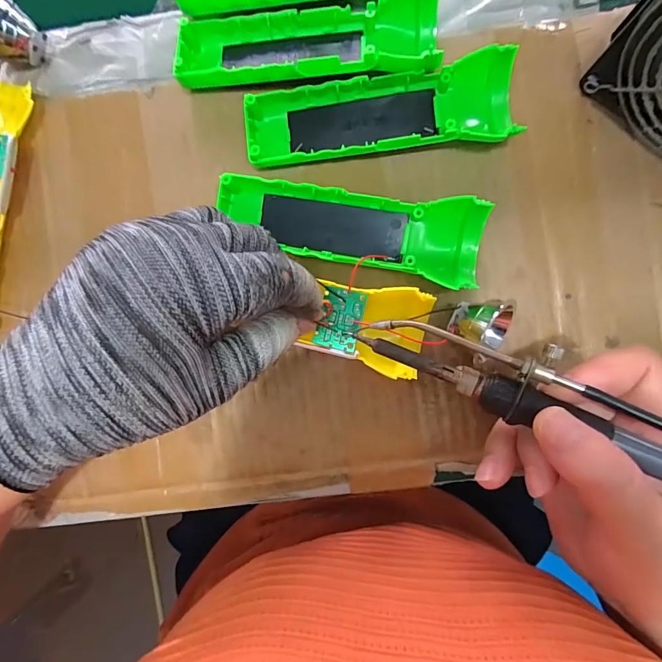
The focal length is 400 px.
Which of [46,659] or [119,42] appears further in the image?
[46,659]

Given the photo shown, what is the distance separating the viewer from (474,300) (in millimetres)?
250

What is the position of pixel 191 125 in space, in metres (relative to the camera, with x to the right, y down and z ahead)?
(-0.093, -0.137, 0.263)

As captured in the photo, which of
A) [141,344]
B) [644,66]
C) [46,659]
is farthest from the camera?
[46,659]

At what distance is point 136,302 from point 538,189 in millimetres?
246

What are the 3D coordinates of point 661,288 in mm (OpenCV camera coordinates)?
(208, -27, 249)

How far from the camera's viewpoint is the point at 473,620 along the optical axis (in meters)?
0.191

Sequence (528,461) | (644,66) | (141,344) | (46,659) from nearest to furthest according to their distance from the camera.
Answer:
(141,344), (528,461), (644,66), (46,659)

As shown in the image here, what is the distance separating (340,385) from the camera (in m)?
0.255

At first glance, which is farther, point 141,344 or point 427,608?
point 427,608

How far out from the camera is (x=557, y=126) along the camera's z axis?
251 millimetres

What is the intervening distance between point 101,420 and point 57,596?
514 mm

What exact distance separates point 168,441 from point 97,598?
1.442 feet

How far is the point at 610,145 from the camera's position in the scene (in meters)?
0.250

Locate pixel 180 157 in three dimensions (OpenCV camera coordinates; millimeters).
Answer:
(-100, -116, 263)

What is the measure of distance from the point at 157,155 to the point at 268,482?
0.229 m

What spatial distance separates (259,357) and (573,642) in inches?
7.57

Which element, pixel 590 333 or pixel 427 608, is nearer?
pixel 427 608

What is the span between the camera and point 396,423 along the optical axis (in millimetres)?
255

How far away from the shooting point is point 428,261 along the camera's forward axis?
0.819 ft

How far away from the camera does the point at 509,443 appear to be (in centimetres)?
19.5

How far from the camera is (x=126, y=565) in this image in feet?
1.933

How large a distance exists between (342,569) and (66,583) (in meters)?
0.480
